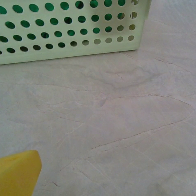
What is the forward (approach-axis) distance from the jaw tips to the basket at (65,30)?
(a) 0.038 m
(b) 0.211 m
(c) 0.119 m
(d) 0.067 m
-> (c)
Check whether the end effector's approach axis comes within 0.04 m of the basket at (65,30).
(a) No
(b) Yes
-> (a)
